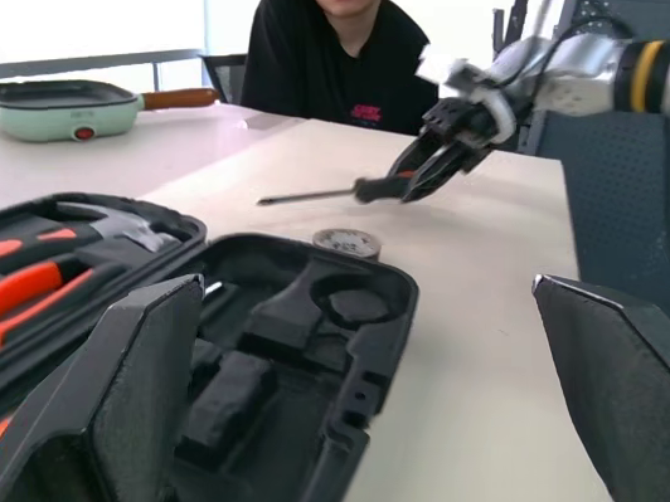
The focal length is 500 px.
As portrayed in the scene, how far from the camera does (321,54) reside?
932 mm

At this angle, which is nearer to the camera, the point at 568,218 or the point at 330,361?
the point at 330,361

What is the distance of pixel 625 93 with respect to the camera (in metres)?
0.410

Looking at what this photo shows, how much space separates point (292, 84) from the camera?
951 millimetres

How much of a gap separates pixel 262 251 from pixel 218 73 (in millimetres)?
951

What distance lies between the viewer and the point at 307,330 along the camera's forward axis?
0.251m

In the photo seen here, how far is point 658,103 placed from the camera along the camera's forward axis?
1.321 feet

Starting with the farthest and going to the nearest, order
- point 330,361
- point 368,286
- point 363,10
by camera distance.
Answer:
point 363,10 > point 368,286 > point 330,361

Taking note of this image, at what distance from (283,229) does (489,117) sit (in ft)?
0.646

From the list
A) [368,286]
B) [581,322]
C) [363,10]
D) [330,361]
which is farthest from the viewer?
[363,10]

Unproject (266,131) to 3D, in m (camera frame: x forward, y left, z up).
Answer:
(0.786, 0.108, 0.187)

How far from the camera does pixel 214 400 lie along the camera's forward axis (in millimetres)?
198

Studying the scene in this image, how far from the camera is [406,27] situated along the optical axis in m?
0.935

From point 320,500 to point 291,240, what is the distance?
0.644 feet

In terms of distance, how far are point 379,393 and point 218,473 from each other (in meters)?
0.071

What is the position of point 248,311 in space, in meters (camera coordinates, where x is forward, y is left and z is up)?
(0.281, 0.049, -0.034)

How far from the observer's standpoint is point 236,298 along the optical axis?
11.36 inches

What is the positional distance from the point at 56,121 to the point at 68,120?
0.046ft

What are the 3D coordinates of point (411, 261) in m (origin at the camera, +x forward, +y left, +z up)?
(0.384, -0.058, -0.008)

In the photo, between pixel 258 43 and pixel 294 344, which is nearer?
pixel 294 344

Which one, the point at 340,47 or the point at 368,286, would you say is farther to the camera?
the point at 340,47

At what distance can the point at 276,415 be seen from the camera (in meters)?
0.214
